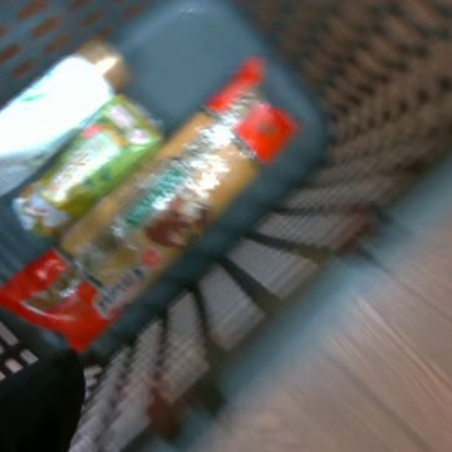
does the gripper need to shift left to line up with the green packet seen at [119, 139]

Yep.

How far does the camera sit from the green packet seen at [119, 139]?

About 351 millimetres.

